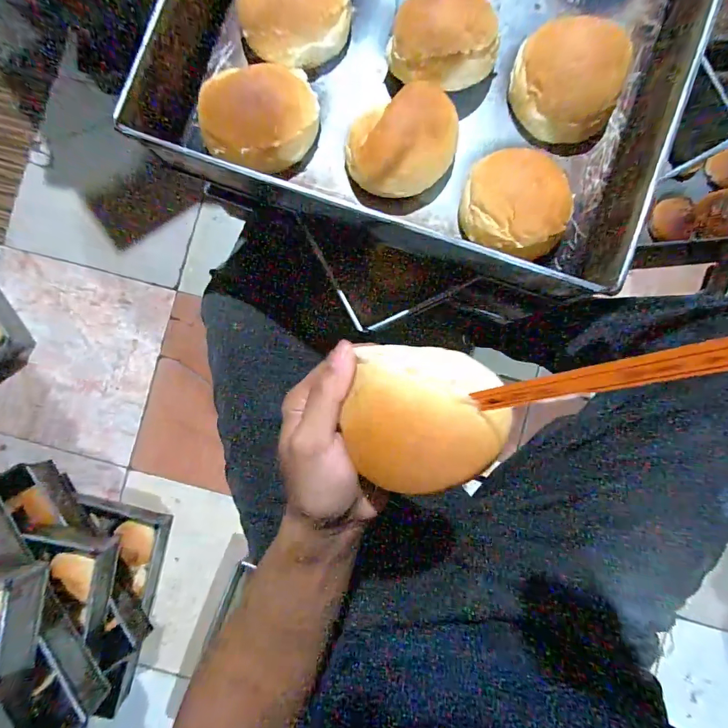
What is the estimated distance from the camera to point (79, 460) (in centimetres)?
89.7

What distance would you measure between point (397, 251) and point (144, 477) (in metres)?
0.822

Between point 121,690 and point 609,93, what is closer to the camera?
point 609,93

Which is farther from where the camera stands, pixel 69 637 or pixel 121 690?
pixel 121 690

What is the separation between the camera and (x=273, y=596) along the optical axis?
0.278m

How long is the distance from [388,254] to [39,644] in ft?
2.606

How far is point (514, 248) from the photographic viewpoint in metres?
0.345

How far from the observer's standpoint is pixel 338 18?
35.7 cm

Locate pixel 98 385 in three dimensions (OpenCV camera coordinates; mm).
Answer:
(-598, 48, 909)

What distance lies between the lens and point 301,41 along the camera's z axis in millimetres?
357

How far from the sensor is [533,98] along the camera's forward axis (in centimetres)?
35.6

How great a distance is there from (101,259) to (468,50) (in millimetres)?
891

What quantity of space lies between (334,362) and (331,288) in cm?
18.0

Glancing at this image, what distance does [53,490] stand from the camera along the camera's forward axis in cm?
80.3

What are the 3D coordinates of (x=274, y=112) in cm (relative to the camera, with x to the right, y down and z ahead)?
(-7.7, -21.5, 34.4)

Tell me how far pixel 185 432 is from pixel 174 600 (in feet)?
1.234

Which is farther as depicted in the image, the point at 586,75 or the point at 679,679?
the point at 679,679

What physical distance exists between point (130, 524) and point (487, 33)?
1015 millimetres

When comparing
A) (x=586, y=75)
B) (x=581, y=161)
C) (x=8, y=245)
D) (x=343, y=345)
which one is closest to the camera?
(x=343, y=345)

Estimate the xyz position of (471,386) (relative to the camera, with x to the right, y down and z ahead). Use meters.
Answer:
(0.053, 0.011, 0.201)

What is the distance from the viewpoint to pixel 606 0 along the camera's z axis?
0.378 meters

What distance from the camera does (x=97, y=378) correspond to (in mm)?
907

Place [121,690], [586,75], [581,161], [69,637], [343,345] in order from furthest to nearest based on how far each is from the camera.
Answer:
[121,690] → [69,637] → [581,161] → [586,75] → [343,345]
